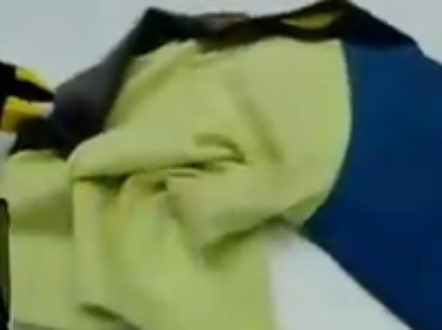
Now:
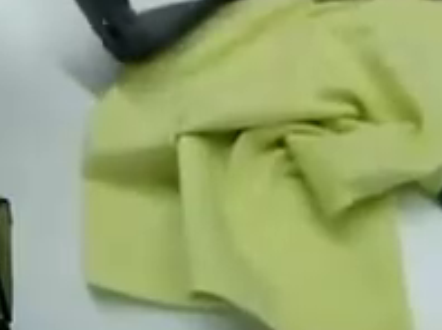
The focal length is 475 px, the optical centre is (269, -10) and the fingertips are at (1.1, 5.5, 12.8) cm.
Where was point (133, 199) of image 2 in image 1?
[37, 239]
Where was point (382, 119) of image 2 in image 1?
[252, 160]
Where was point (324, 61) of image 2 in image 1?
[203, 108]
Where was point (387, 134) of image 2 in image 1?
[255, 174]
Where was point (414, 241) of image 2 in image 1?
[281, 270]
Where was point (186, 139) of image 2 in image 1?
[79, 184]
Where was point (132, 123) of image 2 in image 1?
[35, 171]
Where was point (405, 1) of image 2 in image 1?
[283, 46]
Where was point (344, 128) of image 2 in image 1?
[219, 169]
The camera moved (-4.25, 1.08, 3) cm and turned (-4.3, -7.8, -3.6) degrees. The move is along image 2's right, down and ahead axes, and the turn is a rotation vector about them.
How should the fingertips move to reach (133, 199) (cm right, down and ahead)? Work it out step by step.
In image 1: (37, 239)
Lens distortion: too large to triangulate
Depth: about 26.9 cm
Right of the camera: about -8.5 cm
Down from the camera: about 13.1 cm
From the fingertips = (right, down, depth) - fingertips = (-8.5, 13.1, 26.9) - (1.1, 5.5, 12.8) = (-9.6, 7.6, 14.1) cm
If I closed now, would that point be between the fingertips? no
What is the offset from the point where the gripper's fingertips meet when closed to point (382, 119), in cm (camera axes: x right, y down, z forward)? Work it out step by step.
In image 1: (252, 160)
Lens distortion: too large to triangulate
Depth: about 26.6 cm
Right of the camera: about 6.7 cm
Down from the camera: about 7.6 cm
From the fingertips = (right, down, depth) - fingertips = (6.7, 7.6, 26.6) - (1.1, 5.5, 12.8) = (5.6, 2.1, 13.8) cm
If I closed now, would that point be between the fingertips? no
